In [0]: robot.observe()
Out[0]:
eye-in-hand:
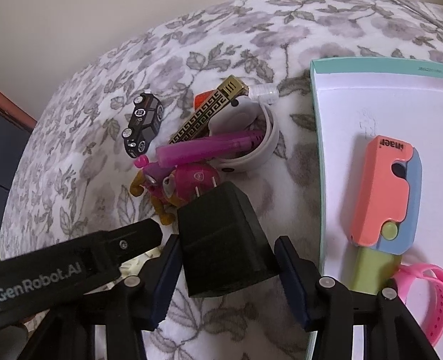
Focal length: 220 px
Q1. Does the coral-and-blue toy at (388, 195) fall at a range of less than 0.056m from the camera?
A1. no

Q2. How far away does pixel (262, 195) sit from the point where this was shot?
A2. about 0.152m

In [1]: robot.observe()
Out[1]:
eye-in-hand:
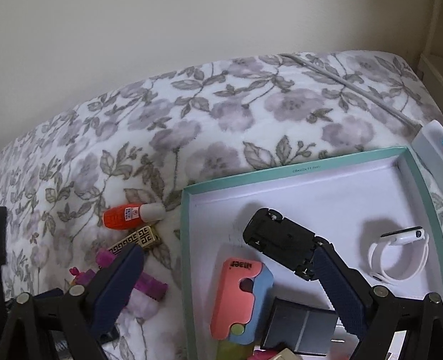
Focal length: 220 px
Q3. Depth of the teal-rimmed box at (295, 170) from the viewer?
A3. about 0.186m

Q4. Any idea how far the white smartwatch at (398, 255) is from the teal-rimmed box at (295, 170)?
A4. about 0.130m

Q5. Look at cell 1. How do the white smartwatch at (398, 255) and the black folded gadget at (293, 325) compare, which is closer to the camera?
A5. the black folded gadget

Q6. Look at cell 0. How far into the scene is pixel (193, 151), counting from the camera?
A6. about 0.142m

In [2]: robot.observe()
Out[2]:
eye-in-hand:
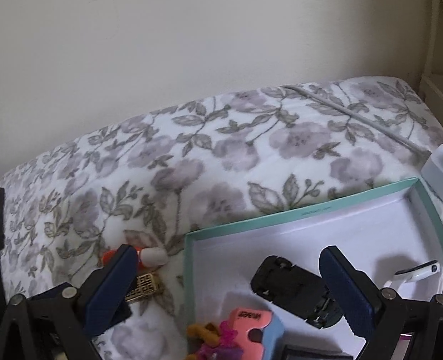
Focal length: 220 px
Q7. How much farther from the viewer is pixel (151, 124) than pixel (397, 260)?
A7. about 0.215m

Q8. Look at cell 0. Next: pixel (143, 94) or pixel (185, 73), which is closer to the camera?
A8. pixel (143, 94)

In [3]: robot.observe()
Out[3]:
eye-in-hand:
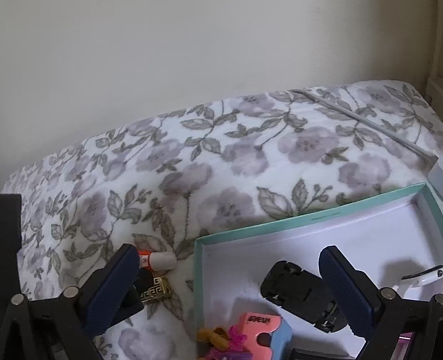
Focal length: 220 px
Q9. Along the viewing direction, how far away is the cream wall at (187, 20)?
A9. about 0.268m

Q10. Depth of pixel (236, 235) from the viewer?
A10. about 0.181m

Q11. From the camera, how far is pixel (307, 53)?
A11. about 0.295m

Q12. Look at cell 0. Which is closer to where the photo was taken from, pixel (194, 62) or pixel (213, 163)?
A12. pixel (213, 163)

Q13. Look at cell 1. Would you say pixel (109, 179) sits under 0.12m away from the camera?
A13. no

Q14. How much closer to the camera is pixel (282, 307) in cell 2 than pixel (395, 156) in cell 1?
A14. 0.040m

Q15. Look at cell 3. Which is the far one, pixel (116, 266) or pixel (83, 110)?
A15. pixel (83, 110)

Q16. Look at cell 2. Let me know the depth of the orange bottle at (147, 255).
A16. about 0.195m

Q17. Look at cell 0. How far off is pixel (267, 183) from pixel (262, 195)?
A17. about 0.009m

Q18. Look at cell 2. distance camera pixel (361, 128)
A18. about 0.234m

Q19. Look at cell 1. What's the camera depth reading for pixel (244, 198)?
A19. about 0.207m

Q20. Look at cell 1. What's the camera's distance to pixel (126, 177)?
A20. about 0.262m

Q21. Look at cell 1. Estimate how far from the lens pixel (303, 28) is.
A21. about 0.285m

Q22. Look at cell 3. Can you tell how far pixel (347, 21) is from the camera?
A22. about 0.236m

